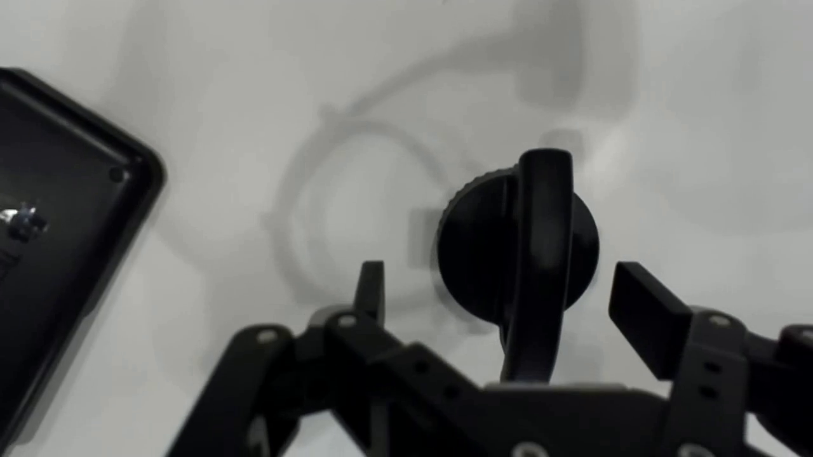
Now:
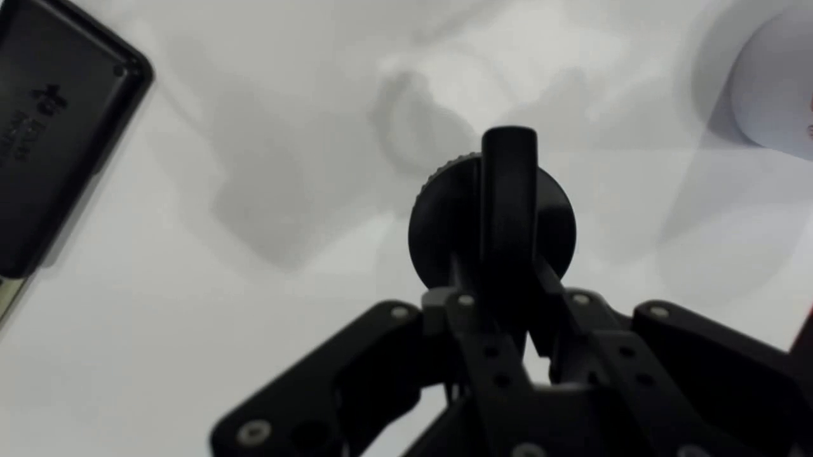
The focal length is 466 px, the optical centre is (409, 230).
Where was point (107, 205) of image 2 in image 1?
[104, 353]
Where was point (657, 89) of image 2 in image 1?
out of view
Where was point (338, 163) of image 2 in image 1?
[420, 274]
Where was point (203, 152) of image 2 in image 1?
[233, 273]
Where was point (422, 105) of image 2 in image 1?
hidden
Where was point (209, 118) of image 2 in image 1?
[240, 226]
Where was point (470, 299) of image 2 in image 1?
on the gripper
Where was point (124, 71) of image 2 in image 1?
[125, 175]
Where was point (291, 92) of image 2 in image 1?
[352, 183]
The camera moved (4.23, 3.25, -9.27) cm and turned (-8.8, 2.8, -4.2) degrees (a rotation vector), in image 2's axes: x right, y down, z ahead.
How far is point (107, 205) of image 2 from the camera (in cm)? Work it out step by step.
In image 1: (104, 353)
Lens distortion: small
Without the rotation = (104, 353) rotated by (8.8, -2.8, 4.2) degrees = (73, 258)
Shift in y = 258 - 205 = 53 px
Pixels from centre = 258 - 230 = 28 px
Depth = (focal length * move down - pixels from centre * move ahead) / shift = (466 * 3.25 - 28 * (-9.27)) / 53 = (1514.5 - (-259.56)) / 53 = 1774.06 / 53 = 33.5 cm
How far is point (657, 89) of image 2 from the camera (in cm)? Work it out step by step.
In image 1: out of view, so can't triangulate
Depth: about 29.9 cm
